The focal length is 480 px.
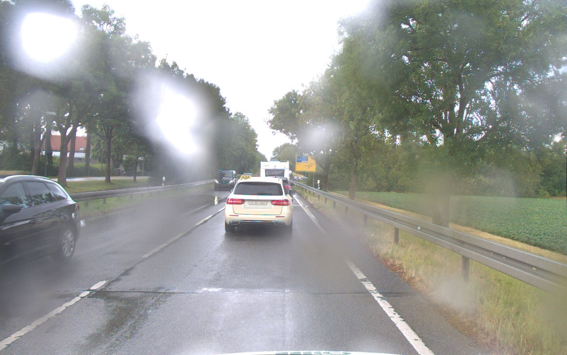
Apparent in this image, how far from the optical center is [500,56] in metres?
12.0

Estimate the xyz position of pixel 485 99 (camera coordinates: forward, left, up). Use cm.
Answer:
(1206, -499, 181)

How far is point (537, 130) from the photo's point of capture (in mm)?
11872

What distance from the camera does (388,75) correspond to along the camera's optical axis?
14.1m

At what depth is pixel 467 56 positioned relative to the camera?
12.1m

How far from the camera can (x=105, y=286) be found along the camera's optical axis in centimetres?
660

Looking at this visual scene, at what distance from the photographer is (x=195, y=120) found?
152 feet

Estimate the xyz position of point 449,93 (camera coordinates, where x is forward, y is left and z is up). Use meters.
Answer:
(15.61, -5.27, 2.54)

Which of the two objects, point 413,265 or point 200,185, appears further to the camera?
point 200,185

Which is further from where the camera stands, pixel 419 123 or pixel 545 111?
pixel 419 123

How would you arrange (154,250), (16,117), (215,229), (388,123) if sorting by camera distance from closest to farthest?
(154,250), (215,229), (388,123), (16,117)

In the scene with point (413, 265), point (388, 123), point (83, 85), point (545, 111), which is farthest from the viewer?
point (83, 85)

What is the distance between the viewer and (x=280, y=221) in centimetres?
1194

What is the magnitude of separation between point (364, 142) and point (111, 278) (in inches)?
1268

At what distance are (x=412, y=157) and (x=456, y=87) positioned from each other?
429 centimetres

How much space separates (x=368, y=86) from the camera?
14642mm

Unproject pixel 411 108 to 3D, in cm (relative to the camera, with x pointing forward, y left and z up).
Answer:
(1414, -365, 186)

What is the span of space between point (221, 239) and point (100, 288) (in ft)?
17.5

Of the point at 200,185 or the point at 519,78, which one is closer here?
the point at 519,78

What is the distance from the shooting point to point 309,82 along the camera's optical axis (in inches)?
1330

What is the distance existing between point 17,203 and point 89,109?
33175 millimetres

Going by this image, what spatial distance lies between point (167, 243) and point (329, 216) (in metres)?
8.45

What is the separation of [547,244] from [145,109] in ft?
91.0
